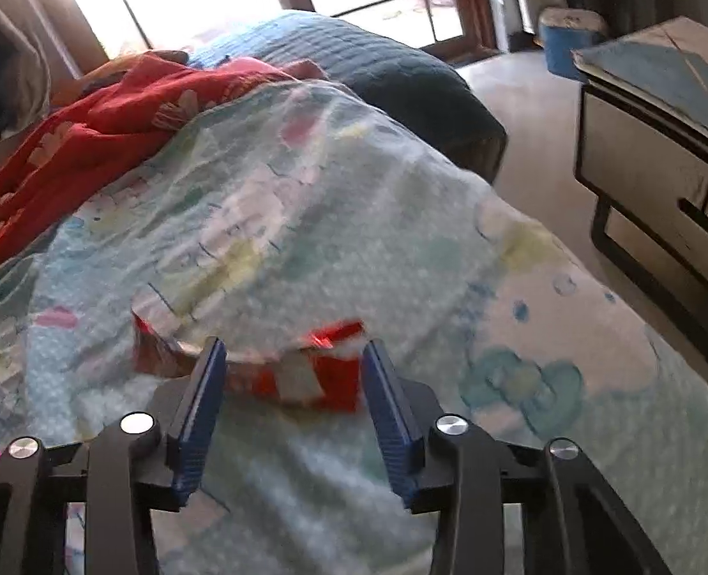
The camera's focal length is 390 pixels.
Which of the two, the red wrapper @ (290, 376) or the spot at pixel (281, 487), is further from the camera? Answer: The red wrapper @ (290, 376)
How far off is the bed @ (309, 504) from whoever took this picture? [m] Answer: Approx. 0.124 metres
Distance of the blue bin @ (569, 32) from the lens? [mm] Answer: Approx. 1089 millimetres
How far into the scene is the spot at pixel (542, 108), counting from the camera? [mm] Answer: Approx. 1233 millimetres
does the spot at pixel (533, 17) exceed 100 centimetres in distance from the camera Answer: Yes
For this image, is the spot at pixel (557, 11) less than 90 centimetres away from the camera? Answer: No
